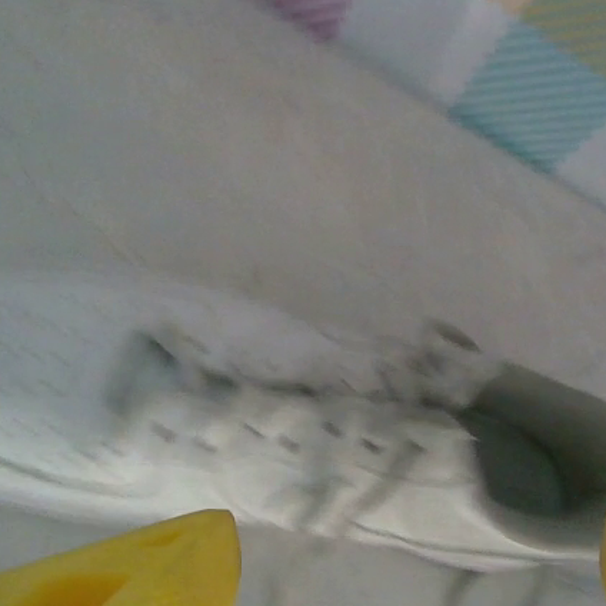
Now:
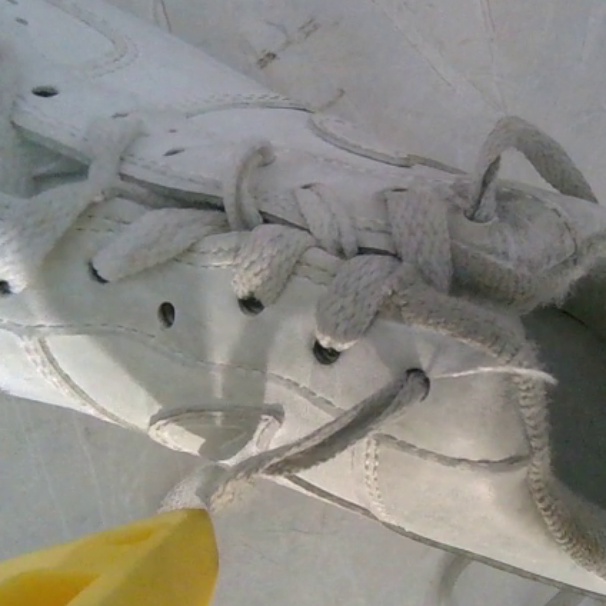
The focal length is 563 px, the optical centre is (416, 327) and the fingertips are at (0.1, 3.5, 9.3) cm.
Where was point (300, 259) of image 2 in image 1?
[352, 407]
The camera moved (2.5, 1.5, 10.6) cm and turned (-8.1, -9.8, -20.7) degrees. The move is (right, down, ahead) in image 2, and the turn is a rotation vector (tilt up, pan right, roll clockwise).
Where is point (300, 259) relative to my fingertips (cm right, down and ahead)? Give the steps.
Same point in image 1: (352, 407)
Lens distortion: small
With the camera's turn undone = (352, 407) rotated by (8.1, 9.8, 20.7) degrees = (437, 318)
Parallax in x = 437 - 300 = 137 px
Pixels from centre = 437 - 416 = 21 px
Depth = (focal length · move right - pixels from centre · move ahead) / parallax = (563 · 2.5 - 21 · 10.6) / 137 = (1407.5 - 222.6) / 137 = 1184.9 / 137 = 8.6 cm
Right of the camera = (x - centre x) · depth / focal length = (300 - 416) · 8.6 / 563 = -1.8 cm
Down from the camera = (y - centre y) · depth / focal length = (259 - 327) · 8.6 / 563 = -1.0 cm
From the fingertips = (right, down, depth) - fingertips = (-1.8, -1.0, 8.6) - (0.1, 3.5, 9.3) = (-1.9, -4.5, -0.7) cm
Would closing now pinch that exact spot? no
